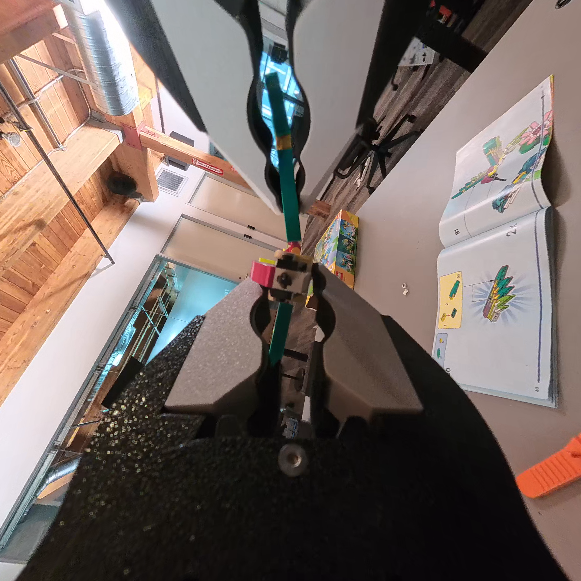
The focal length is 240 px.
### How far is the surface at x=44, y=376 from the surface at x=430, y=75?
Approx. 5262 millimetres

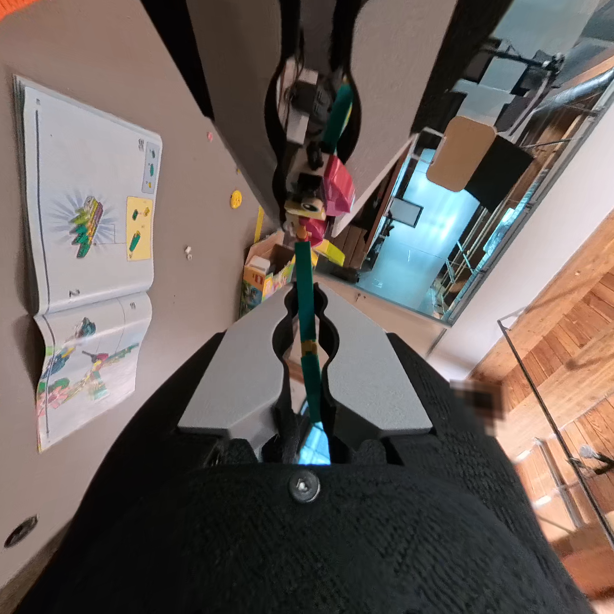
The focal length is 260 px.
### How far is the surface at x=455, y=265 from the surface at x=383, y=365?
Approx. 4431 millimetres

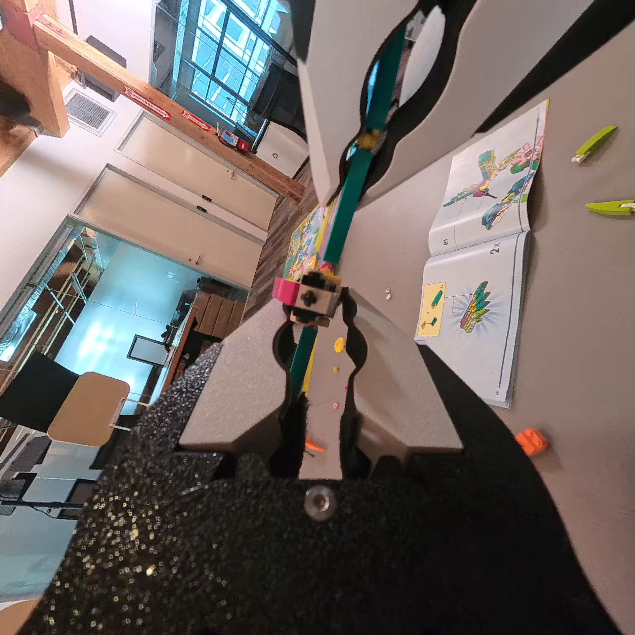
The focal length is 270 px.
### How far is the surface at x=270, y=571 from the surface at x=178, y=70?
Approx. 6597 millimetres

